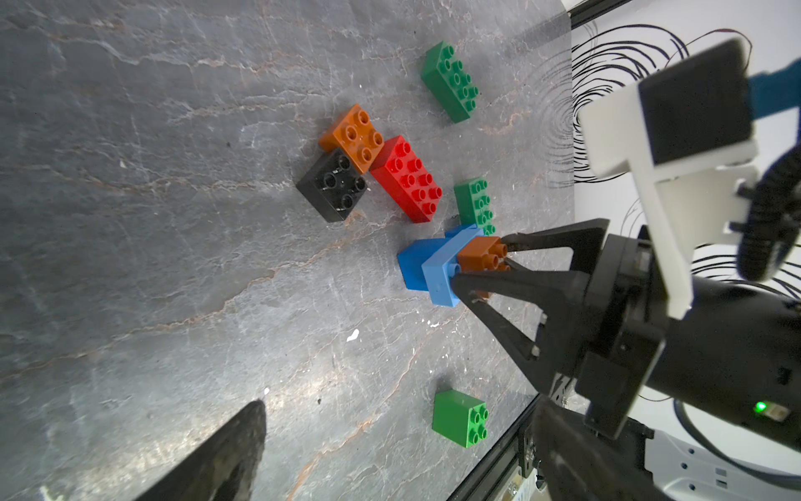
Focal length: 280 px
L/R of the black square located at column 332, row 185 w.r.t. gripper	Left.
nearest to tool tip (the blue brick located at column 440, row 266 vs the orange square located at column 351, row 134)	The blue brick.
camera depth of the black square located at column 332, row 185	17.0 cm.
